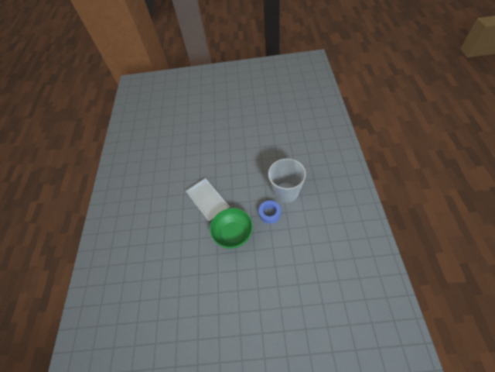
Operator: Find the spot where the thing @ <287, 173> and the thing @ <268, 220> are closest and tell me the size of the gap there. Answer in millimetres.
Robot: 13 mm
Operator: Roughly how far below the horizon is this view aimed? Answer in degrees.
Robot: 57°
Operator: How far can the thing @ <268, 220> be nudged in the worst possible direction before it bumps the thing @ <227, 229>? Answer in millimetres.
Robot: 26 mm
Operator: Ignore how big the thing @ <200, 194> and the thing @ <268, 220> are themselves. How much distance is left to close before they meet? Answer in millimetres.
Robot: 72 mm
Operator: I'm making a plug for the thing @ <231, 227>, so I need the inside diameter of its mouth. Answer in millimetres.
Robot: 91 mm
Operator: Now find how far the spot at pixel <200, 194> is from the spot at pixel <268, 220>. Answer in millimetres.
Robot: 189 mm
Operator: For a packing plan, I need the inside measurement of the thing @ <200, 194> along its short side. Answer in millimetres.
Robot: 56 mm
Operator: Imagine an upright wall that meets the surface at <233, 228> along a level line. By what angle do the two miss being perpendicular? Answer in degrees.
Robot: 0°
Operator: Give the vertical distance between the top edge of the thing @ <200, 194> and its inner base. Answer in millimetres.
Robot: 8 mm
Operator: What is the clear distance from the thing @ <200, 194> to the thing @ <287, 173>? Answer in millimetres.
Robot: 111 mm
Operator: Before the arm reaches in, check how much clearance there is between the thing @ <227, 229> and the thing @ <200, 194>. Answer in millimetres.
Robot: 14 mm
